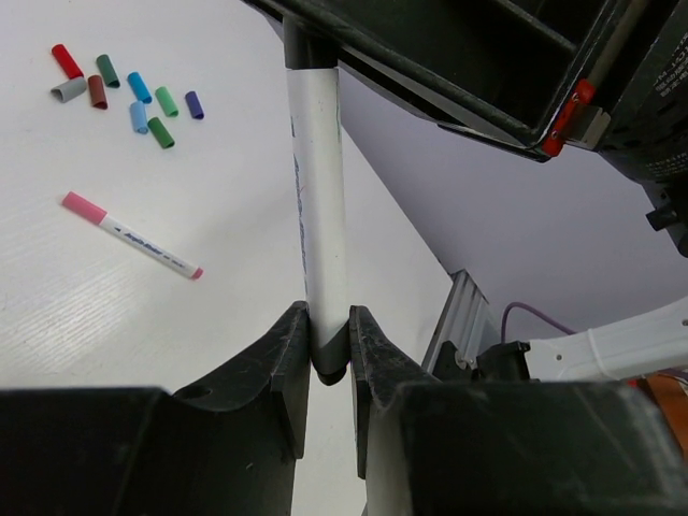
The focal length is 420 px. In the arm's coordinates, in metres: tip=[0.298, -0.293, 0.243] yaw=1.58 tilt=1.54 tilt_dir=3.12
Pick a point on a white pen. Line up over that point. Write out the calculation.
White pen: at (75, 203)
Going straight down, the gripper lands at: (107, 437)
Error right in the image ~ -0.079 m
Error up in the image ~ 0.160 m
Image right, in the arm's axes = (cos(yaw), sin(yaw)) = (cos(1.58), sin(1.58)) = (-0.009, 1.000)
Image up, in the arm's axes = (-sin(yaw), cos(yaw)) = (-1.000, -0.009)
Move = error right * image right + error up * image up = -0.079 * (-0.009, 1.000) + 0.160 * (-1.000, -0.009) = (-0.159, -0.080) m
New position = tip + move = (0.298, -0.293) + (-0.159, -0.080) = (0.139, -0.373) m
Distance to move = sqrt((-0.159)**2 + (-0.080)**2) = 0.178 m
Lined up already (within 0.02 m)? 0.178 >= 0.02, so no
